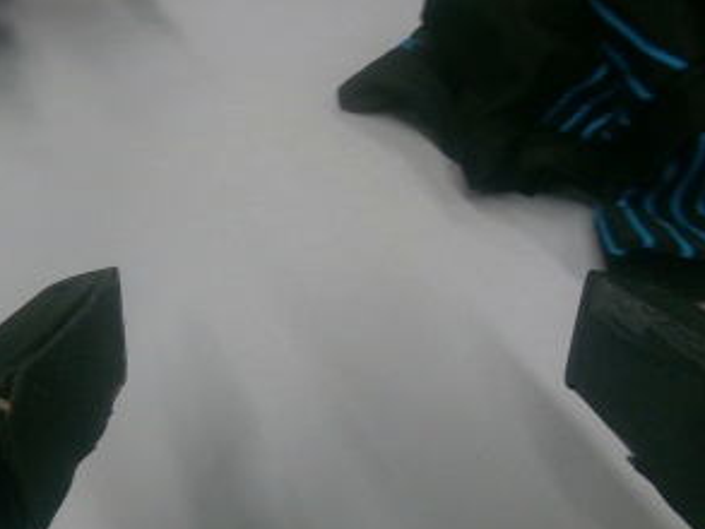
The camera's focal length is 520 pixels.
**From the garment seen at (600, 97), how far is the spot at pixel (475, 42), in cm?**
Close to 5 centimeters.

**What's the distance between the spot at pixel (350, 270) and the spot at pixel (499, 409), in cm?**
Around 7 centimeters.

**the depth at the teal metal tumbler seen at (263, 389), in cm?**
This image doesn't seem to have a teal metal tumbler in it.

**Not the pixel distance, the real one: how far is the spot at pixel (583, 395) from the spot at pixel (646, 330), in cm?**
It comes to 2 centimeters.

